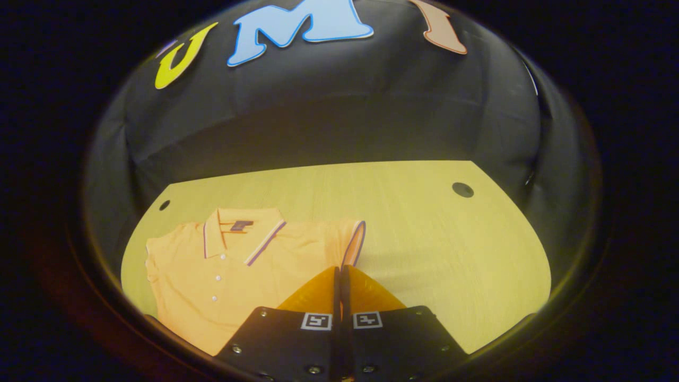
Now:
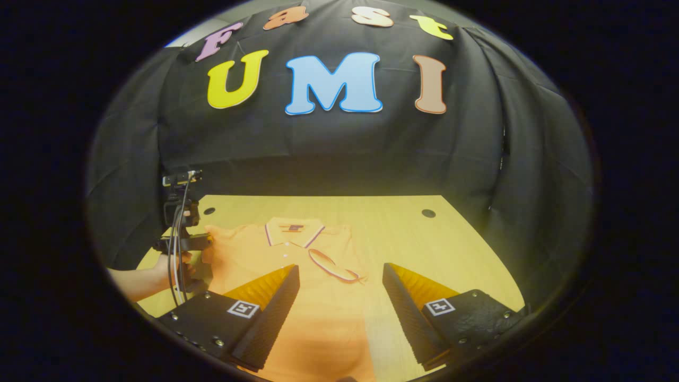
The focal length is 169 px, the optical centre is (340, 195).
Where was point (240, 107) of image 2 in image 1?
[181, 79]
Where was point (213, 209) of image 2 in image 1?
[168, 202]
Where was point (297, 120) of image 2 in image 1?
[242, 70]
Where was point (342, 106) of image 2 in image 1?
[306, 37]
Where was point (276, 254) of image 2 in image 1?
[208, 277]
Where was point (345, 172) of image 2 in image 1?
[323, 127]
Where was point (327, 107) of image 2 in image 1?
[283, 43]
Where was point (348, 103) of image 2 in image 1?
[316, 32]
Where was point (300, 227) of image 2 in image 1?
[247, 225]
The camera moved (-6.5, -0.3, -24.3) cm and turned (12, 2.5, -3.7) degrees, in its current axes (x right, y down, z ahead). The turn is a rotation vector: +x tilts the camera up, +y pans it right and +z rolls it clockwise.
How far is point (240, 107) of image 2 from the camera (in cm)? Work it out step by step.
In image 1: (181, 79)
Lens distortion: too large to triangulate
Depth: about 49.1 cm
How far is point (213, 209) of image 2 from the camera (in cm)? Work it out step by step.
In image 1: (168, 202)
Lens distortion: too large to triangulate
Depth: about 55.1 cm
